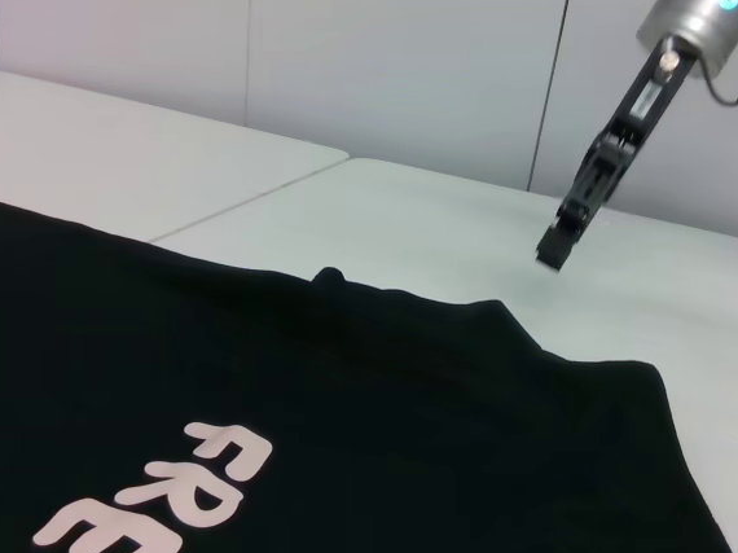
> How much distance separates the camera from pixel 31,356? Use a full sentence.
The distance between the lens and pixel 31,356 is 43 cm.
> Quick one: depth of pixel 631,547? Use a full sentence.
Pixel 631,547 lies at roughly 33 cm from the camera.
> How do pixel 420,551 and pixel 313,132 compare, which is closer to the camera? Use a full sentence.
Of pixel 420,551 and pixel 313,132, the one in front from the camera's view is pixel 420,551.
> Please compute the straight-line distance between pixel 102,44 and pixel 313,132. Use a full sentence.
The Euclidean distance from pixel 102,44 to pixel 313,132 measures 29 cm.
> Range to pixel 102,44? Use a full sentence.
From the look of it, pixel 102,44 is 97 cm from the camera.
